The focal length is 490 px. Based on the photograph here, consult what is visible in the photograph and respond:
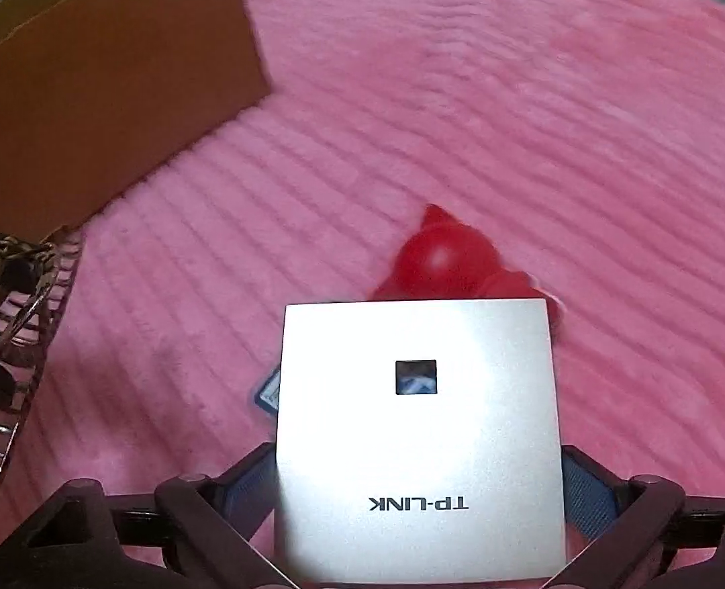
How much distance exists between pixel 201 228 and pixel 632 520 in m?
0.23

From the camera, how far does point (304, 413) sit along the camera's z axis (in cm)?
12.6

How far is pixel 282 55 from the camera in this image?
340 millimetres

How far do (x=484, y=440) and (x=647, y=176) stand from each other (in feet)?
0.61

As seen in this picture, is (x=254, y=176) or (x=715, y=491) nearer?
(x=715, y=491)

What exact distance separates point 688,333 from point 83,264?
293 millimetres

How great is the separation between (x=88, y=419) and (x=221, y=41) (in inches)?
8.70

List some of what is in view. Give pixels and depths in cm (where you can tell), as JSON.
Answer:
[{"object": "silver square TP-LINK box", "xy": [421, 439], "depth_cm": 11.9}, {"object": "open cardboard box", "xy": [105, 117], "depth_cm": 25.0}, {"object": "blue-labelled pack", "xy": [268, 389]}]

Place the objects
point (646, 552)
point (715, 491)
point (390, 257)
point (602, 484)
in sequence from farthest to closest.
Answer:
point (390, 257), point (715, 491), point (602, 484), point (646, 552)

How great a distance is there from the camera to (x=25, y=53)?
0.627 ft

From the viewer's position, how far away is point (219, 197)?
256mm

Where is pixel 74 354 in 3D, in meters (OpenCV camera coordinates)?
(-0.140, 0.026, 0.213)

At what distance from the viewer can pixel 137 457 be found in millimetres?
181

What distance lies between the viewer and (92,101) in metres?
0.24

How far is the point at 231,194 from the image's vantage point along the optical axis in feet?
0.84

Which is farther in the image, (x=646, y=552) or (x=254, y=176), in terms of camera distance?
(x=254, y=176)

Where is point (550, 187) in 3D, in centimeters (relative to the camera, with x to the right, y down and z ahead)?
(8.9, -5.3, 22.7)

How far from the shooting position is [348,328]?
5.33 inches
